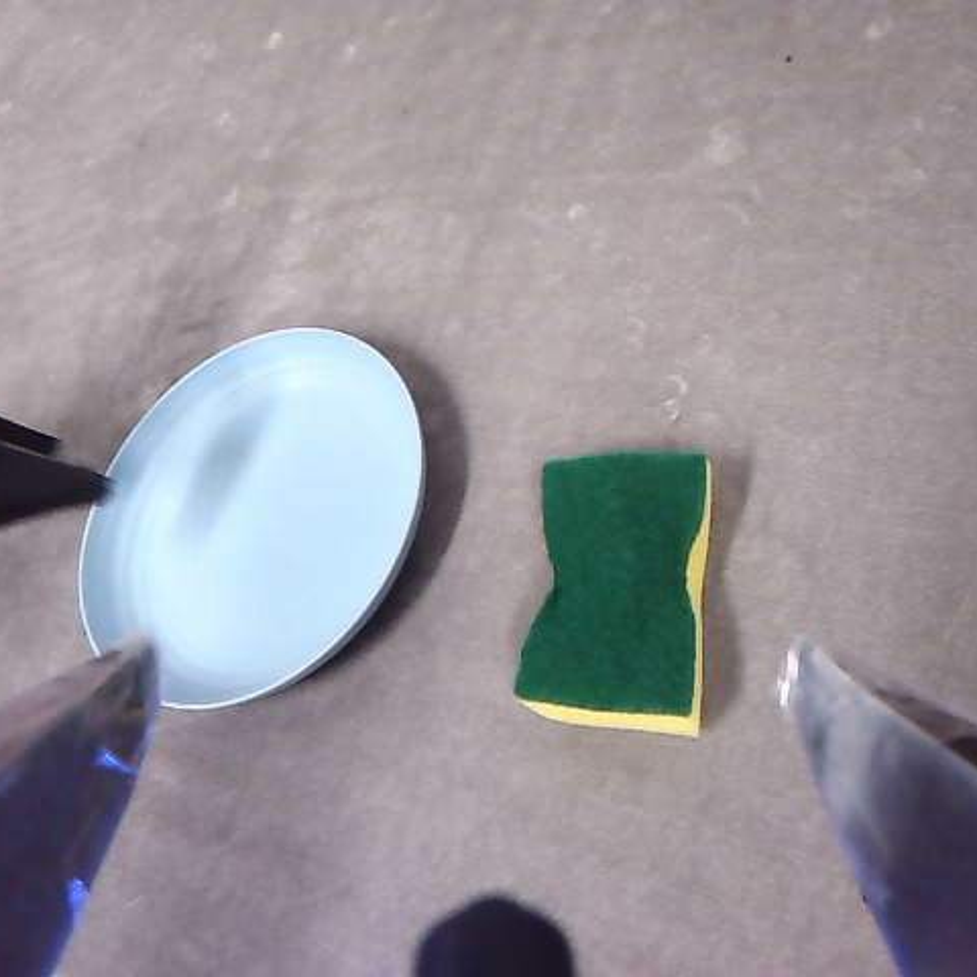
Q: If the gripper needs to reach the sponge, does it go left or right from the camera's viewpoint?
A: Right.
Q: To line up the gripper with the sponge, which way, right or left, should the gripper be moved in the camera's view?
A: Right.
